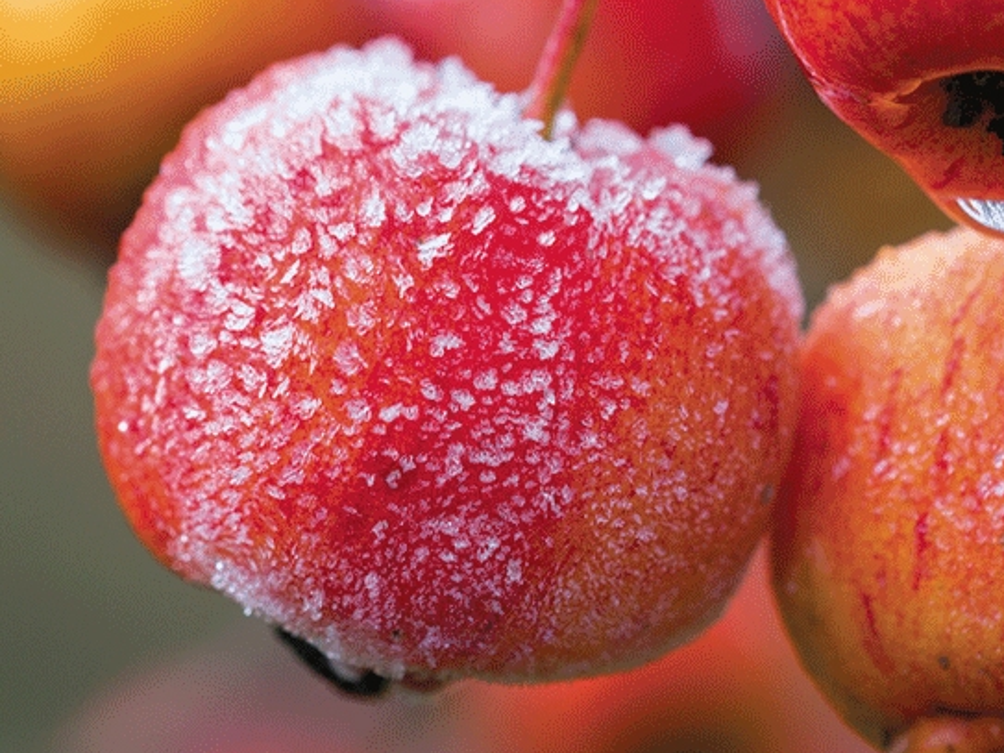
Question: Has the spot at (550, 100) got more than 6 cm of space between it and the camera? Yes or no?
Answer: Yes.

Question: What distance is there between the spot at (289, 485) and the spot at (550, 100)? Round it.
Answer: 2 cm.

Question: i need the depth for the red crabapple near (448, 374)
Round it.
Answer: 11 cm.

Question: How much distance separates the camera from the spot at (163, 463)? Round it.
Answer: 12 cm.

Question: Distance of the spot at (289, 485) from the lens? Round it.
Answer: 11 cm.

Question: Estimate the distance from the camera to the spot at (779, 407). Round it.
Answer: 12 cm.

